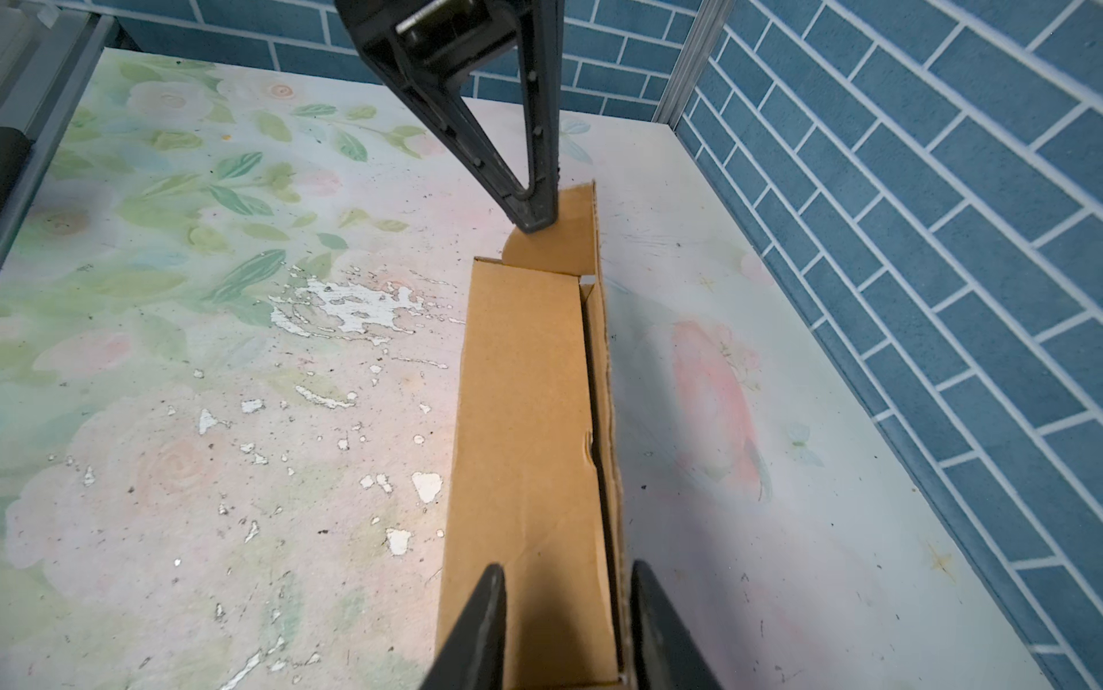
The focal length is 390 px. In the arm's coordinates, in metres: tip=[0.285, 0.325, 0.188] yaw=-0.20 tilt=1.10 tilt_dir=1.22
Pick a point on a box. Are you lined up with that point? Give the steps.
Box: pixel (534, 499)
Where the gripper would land if lowered straight down: (540, 592)
Error right in the picture ≈ -0.002 m
Error up in the picture ≈ 0.024 m
Picture right, in the arm's axes = (cos(yaw), sin(yaw)) = (cos(-0.20), sin(-0.20)) = (0.980, -0.199)
Picture up, in the arm's axes = (-sin(yaw), cos(yaw)) = (0.199, 0.980)
Move = error right × picture right + error up × picture up = -0.002 × (0.980, -0.199) + 0.024 × (0.199, 0.980) = (0.003, 0.024) m
New position = tip + move = (0.285, 0.325) + (0.003, 0.024) = (0.288, 0.349) m
Length of the move = √(0.003² + 0.024²) = 0.024 m
Lined up (within 0.02 m)? 0.024 ≥ 0.02, so no
